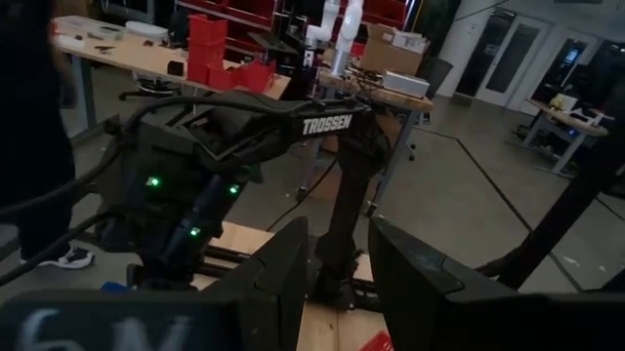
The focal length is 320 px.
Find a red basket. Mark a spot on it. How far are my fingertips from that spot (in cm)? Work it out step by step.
Where the fingertips would meet: pixel (344, 233), depth ≈ 11.0 cm
Red basket: pixel (209, 30), depth ≈ 177.6 cm
Forward = object depth − fingertip depth = 177.6 − 11.0 = 166.6 cm
Right of the fingertips ≈ -60.5 cm
Down from the fingertips ≈ -85.5 cm
Distance = √(forward² + right² + down²) = √(166.6² + (-60.5)² + (-85.5)²) = 196.8 cm
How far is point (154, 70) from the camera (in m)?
1.924
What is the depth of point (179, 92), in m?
3.427
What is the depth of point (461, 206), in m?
3.127
